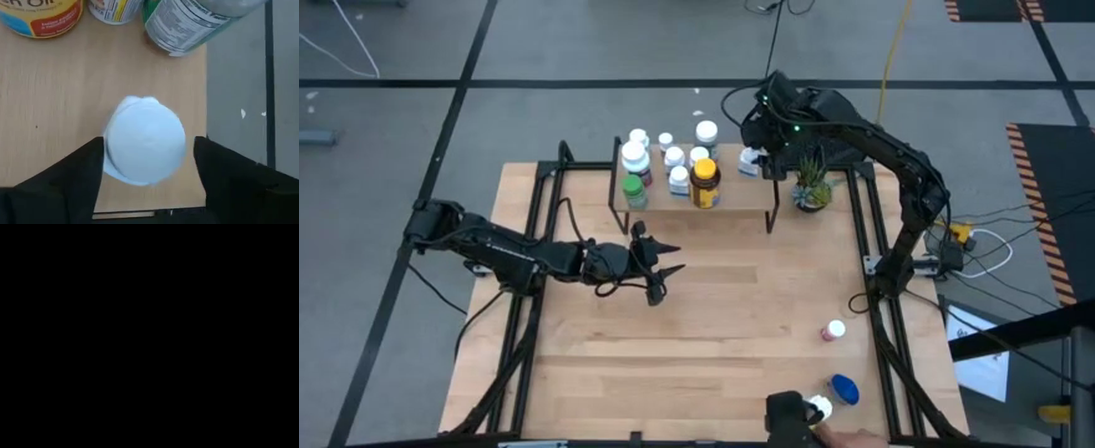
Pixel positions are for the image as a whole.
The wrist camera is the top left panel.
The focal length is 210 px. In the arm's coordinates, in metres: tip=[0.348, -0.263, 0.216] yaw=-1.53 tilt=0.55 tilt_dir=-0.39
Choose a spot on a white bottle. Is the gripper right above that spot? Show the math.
White bottle: pixel (144, 140)
Going straight down, the gripper lands at: (148, 144)
Offset right in the picture ≈ -0.006 m
Offset up in the picture ≈ 0.001 m
Picture right, in the arm's axes = (cos(yaw), sin(yaw)) = (cos(-1.53), sin(-1.53)) = (0.041, -0.999)
Picture up, in the arm's axes = (-sin(yaw), cos(yaw)) = (0.999, 0.041)
Move = offset right × picture right + offset up × picture up = -0.006 × (0.041, -0.999) + 0.001 × (0.999, 0.041) = (0.001, 0.006) m
New position = tip + move = (0.348, -0.263) + (0.001, 0.006) = (0.349, -0.257) m
Length of the move = √(0.001² + 0.006²) = 0.006 m
Lined up (within 0.02 m)? 0.006 < 0.02, so yes
